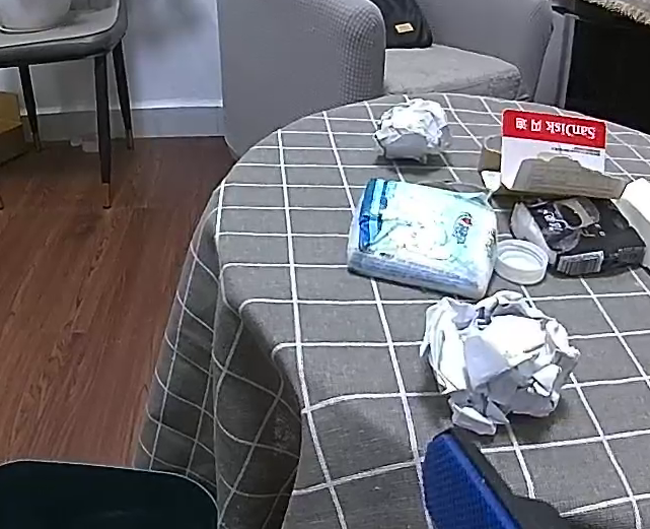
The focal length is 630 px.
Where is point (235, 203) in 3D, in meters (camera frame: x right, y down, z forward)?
(-0.055, -0.038, 0.382)

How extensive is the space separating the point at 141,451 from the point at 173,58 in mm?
1517

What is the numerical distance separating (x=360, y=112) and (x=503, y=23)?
1055 mm

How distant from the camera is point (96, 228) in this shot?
1.38m

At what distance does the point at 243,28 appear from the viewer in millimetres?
1255

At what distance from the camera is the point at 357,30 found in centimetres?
101.1

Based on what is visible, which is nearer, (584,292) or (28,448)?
(584,292)

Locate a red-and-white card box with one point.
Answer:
(552, 143)

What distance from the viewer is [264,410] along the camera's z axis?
13.31 inches

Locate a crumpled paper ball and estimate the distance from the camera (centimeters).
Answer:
[499,357], 21.8 centimeters

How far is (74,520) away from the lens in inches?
20.31

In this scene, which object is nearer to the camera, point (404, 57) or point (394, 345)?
point (394, 345)

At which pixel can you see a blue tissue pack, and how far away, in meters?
[423, 242], 0.315 meters

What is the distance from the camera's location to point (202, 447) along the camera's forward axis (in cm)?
47.3

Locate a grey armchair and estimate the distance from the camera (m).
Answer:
[378, 17], 1.019 m

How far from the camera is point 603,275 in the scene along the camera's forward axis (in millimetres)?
338

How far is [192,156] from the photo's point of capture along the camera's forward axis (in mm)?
1752

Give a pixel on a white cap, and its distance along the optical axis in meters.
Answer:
(521, 259), 0.337 meters

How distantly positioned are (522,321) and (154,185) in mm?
1472

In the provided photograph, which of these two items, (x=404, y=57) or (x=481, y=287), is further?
(x=404, y=57)

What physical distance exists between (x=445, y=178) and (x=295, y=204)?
0.12m

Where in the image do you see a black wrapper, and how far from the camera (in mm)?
(588,236), 338 mm

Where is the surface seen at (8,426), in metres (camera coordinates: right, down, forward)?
(-0.478, 0.258, 0.850)
